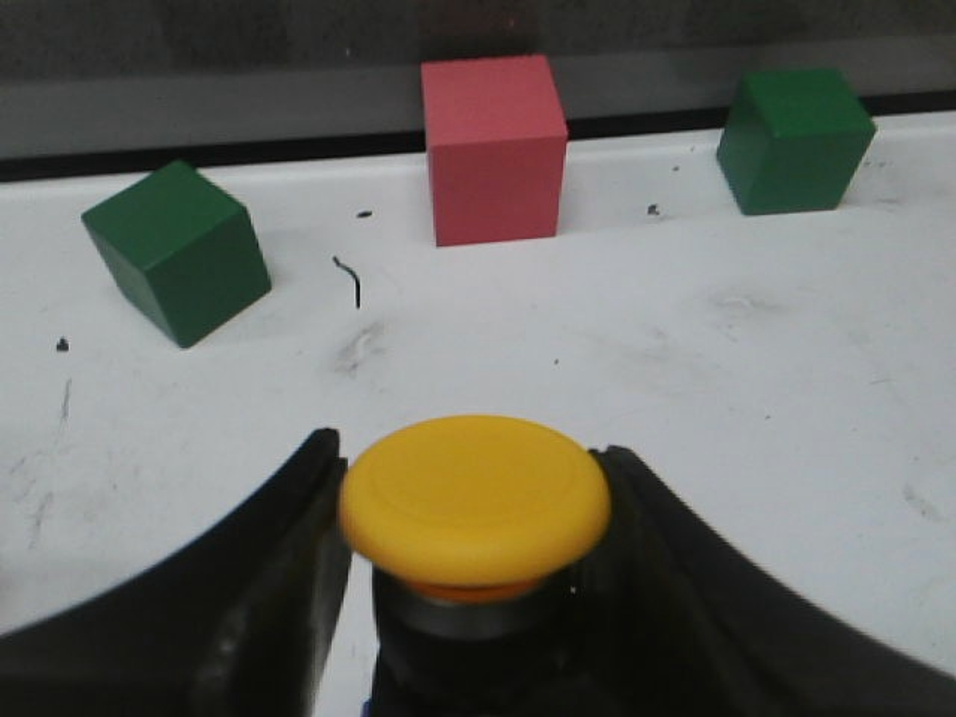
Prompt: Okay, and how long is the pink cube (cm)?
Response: 8.3

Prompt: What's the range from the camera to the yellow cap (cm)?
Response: 9.8

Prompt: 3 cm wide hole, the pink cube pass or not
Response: No.

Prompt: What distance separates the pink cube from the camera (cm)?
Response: 31.0

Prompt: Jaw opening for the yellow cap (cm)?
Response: 3.7

